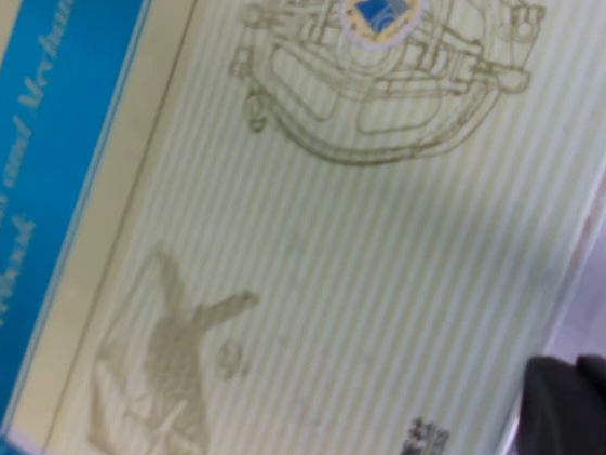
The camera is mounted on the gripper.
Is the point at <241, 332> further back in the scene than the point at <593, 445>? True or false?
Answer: true
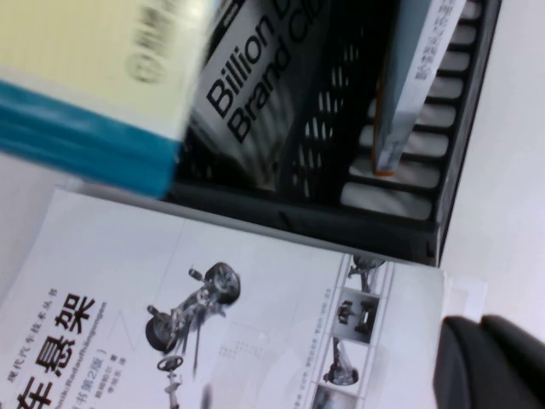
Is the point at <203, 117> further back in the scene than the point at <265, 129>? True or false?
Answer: false
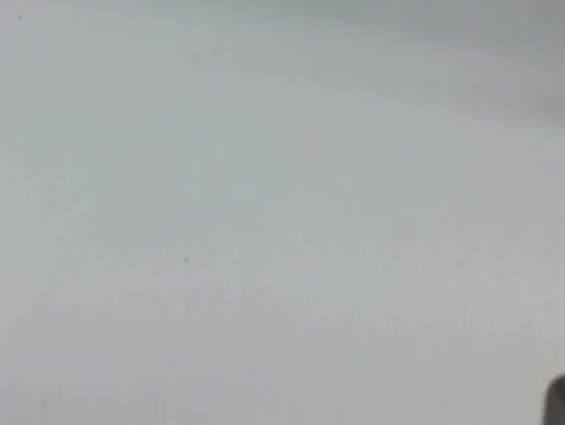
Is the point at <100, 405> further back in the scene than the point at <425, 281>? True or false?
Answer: false
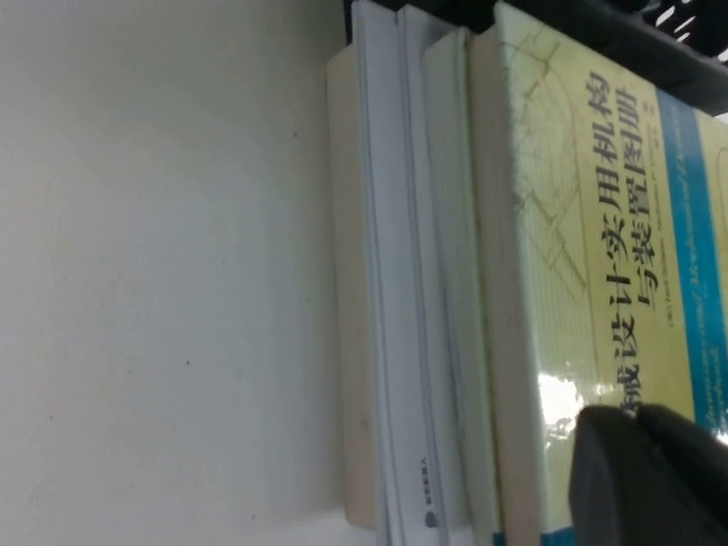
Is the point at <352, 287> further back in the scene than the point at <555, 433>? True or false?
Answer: true
